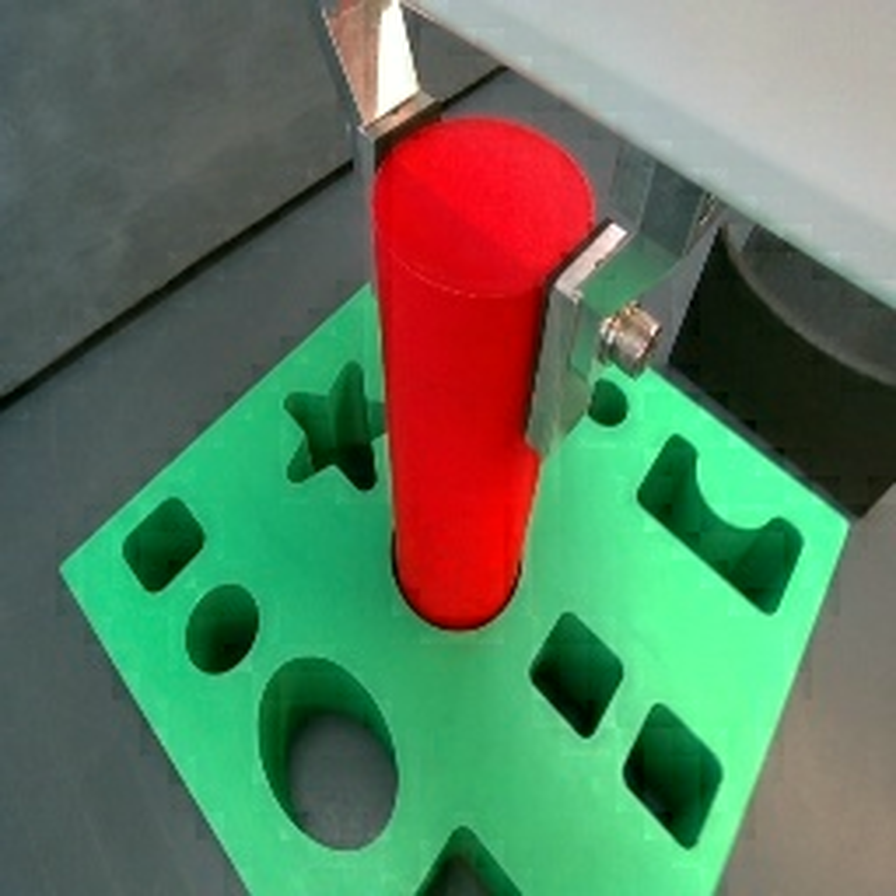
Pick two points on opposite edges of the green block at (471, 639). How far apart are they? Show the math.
Actual size ~ 26.0 cm
Edge pixels: (99, 531), (775, 727)
Size in the image = sqrt((775 - 99)**2 + (727 - 531)**2) = 704 px
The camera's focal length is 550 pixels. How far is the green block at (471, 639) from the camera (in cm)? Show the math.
Depth = focal length * actual size / size in the image = 550 * 26.0 / 704 = 20.3 cm
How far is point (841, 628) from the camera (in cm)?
25.9
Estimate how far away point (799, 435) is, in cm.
29.3
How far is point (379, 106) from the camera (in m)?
0.129
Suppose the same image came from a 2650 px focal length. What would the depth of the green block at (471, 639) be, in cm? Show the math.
Depth = focal length * actual size / size in the image = 2650 * 26.0 / 704 = 97.9 cm
